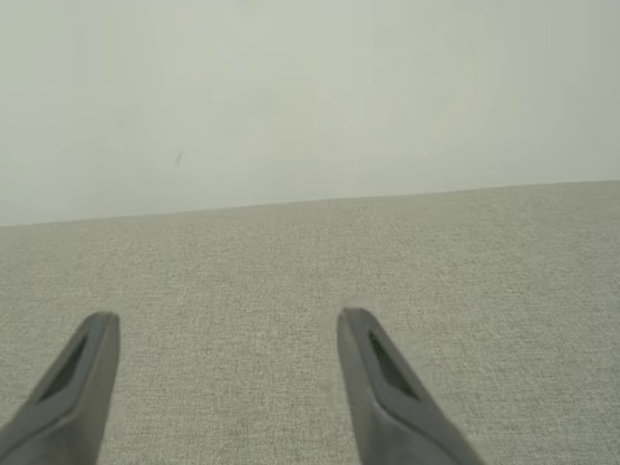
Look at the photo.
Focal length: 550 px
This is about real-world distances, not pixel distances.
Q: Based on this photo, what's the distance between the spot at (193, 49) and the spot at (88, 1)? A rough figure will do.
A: roughly 0.12 metres
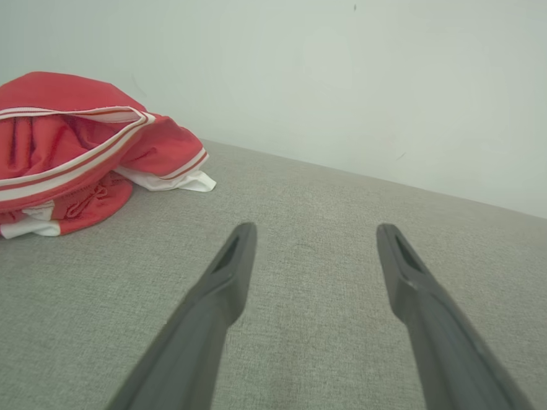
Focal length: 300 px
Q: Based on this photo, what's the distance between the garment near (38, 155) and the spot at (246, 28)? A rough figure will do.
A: roughly 0.48 metres
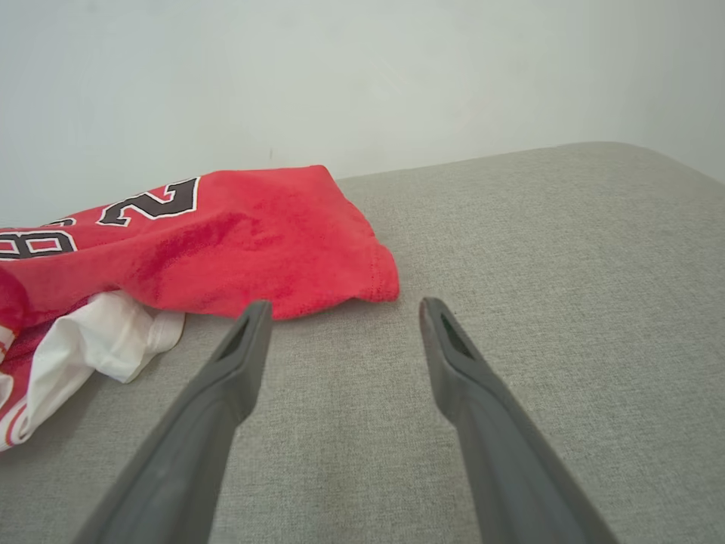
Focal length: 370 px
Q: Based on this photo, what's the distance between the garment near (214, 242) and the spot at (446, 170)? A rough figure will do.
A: roughly 0.30 metres
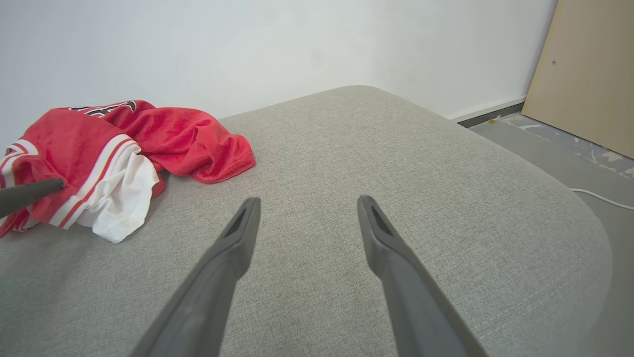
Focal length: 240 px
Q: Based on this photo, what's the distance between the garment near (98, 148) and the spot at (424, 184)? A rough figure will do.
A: roughly 0.35 metres
